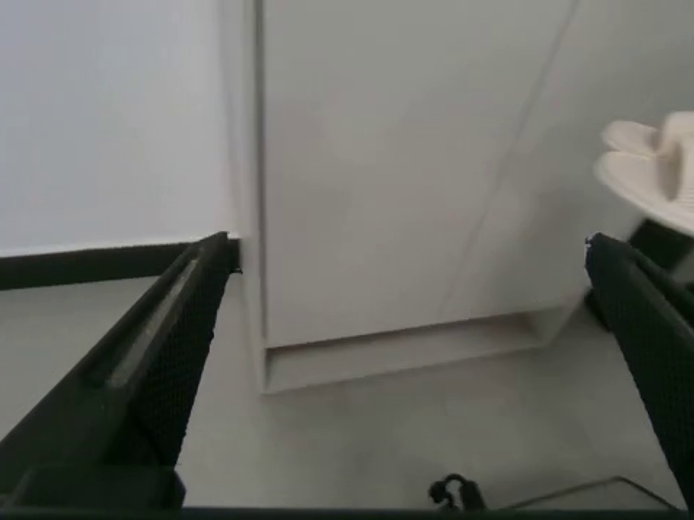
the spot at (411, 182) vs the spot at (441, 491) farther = spot at (441, 491)
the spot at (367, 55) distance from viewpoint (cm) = 29.3
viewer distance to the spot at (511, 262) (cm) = 50.8
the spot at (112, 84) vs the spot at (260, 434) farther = spot at (260, 434)
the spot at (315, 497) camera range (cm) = 53.2
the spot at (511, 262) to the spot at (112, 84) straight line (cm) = 45.2
